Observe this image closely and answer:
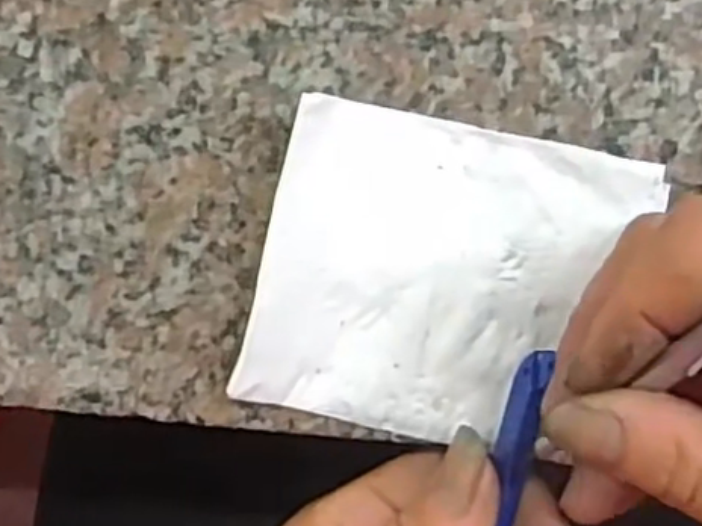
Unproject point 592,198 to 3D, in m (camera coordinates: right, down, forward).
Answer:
(0.058, -0.016, 0.214)

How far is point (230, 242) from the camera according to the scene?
0.220 meters

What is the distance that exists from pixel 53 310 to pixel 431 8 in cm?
11.6

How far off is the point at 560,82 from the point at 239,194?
0.082 metres

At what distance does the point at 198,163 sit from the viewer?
21.8 cm

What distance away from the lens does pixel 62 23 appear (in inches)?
8.30

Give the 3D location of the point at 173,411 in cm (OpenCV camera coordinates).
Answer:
(-4.3, 3.6, 22.7)

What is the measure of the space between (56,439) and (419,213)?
11.11 inches

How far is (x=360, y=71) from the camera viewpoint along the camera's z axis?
0.705ft

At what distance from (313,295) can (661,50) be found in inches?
4.09

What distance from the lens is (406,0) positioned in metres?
0.212

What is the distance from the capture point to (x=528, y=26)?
0.214m

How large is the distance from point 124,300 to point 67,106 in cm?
4.8

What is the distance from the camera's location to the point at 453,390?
22.7 centimetres

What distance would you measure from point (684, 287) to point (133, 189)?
0.415ft

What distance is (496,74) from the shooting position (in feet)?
0.708

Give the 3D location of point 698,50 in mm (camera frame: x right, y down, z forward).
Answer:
(86, -53, 217)

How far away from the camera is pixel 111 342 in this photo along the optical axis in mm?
223
